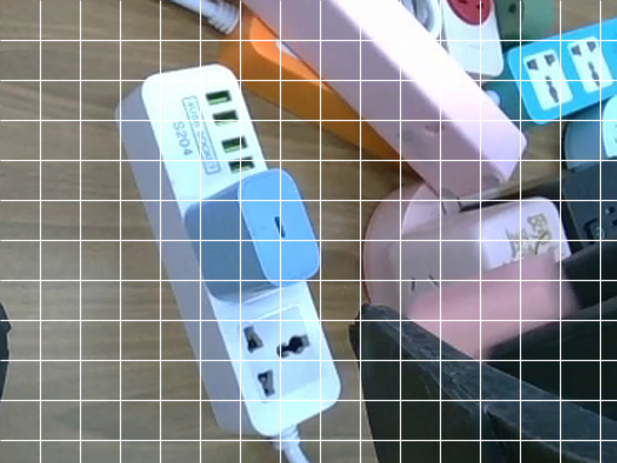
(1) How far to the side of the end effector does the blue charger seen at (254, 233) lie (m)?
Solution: The left/right gap between the gripper fingers and the blue charger seen at (254, 233) measures 0.022 meters right.
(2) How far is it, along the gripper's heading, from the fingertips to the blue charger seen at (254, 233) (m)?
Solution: The approach-axis offset between the TCP and the blue charger seen at (254, 233) is 0.076 meters.
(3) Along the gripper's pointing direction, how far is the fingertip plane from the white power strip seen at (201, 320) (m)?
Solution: Moving straight along its axis, the tool tip reaches the level of the white power strip seen at (201, 320) after 0.077 meters.
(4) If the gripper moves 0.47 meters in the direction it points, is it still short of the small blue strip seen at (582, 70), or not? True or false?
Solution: false
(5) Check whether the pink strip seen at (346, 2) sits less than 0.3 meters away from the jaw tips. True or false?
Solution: true
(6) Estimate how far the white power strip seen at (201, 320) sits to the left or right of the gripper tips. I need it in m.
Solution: Lining my fingers up with the white power strip seen at (201, 320) takes a sideways move of 0.003 meters right.
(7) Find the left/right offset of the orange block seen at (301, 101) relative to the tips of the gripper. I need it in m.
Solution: The lateral offset of the orange block seen at (301, 101) from the gripper fingertips is 0.053 meters right.
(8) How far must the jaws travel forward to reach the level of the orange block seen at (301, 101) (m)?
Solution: The remaining forward travel before the fingers are even with the orange block seen at (301, 101) is 0.190 meters.
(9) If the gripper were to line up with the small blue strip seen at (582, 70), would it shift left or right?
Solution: For alignment with the small blue strip seen at (582, 70), the direction of travel is right.
